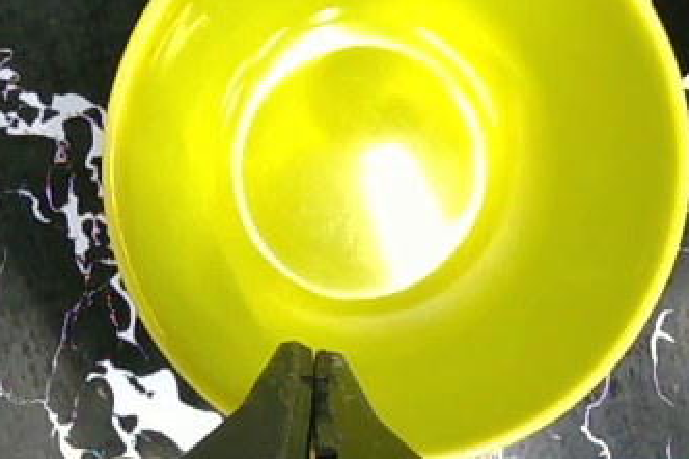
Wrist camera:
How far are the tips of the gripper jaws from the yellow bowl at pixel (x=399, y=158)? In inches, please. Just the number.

2.5

